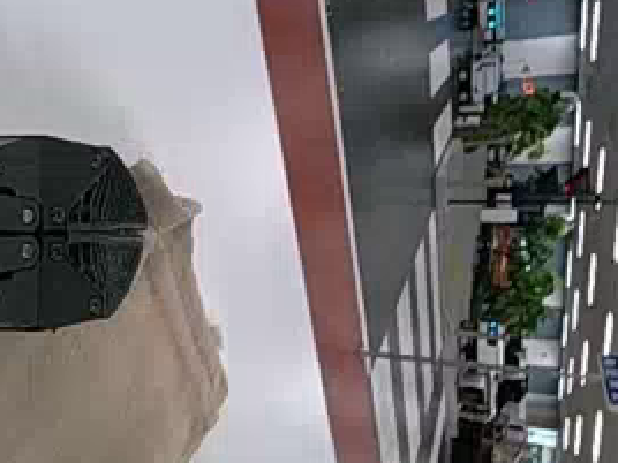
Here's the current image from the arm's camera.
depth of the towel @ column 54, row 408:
26 centimeters
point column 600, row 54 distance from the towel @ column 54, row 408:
1270 centimeters
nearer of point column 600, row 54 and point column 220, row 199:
point column 220, row 199
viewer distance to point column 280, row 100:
244 centimeters
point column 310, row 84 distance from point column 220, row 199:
252 centimeters
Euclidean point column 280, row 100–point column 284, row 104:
4 centimeters
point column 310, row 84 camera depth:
280 centimeters
